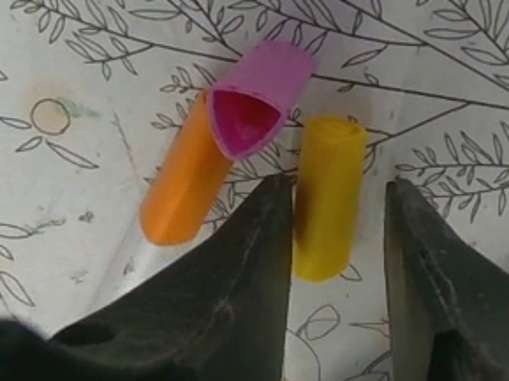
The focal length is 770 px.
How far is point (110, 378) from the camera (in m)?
0.043
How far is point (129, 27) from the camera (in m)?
0.149
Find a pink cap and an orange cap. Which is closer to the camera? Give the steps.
Pink cap: pixel (254, 94), depth ≈ 11.8 cm
Orange cap: pixel (196, 166), depth ≈ 14.4 cm
Compare the depths: 11.8 < 14.4
Answer: pink cap
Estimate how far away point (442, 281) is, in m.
0.092
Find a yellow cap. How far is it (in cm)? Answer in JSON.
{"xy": [331, 157], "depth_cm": 14.4}
